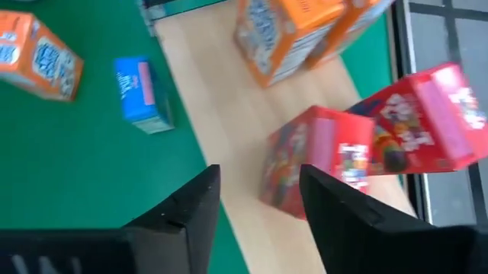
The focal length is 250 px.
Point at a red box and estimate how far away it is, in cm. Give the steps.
Position in the image: (431, 130)
Endpoints: (405, 77), (435, 171)
Apparent span = sqrt((435 - 405)^2 + (171 - 77)^2) = 99 px
Actual span ≈ 7.1 cm
Distance = focal length * actual span / apparent span = 250 * 7.1 / 99 = 17.9 cm
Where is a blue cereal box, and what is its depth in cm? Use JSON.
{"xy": [142, 94], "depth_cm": 29.0}
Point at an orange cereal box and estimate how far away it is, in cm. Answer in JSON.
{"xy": [363, 11], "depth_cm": 19.2}
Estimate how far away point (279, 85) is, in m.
0.293
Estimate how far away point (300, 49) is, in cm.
21.3
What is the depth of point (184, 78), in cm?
27.9
